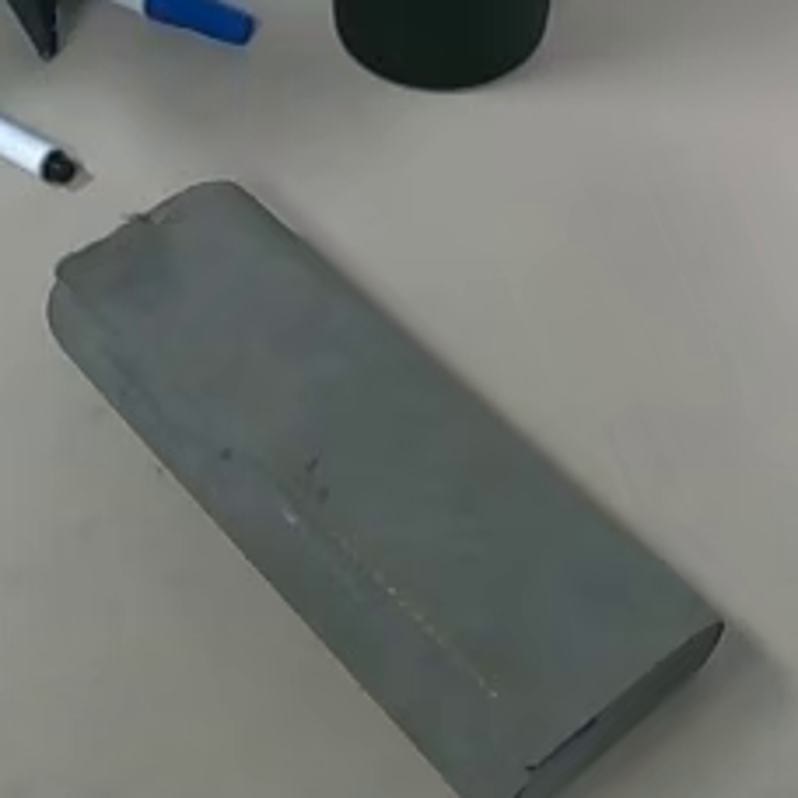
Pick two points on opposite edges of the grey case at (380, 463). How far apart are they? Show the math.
Actual size: about 5.6 cm
Edge pixels: (260, 571), (464, 390)
Size in the image = sqrt((464 - 260)^2 + (571 - 390)^2) = 273 px
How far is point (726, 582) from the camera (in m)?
0.282
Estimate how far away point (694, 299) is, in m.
0.327
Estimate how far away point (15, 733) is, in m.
0.273
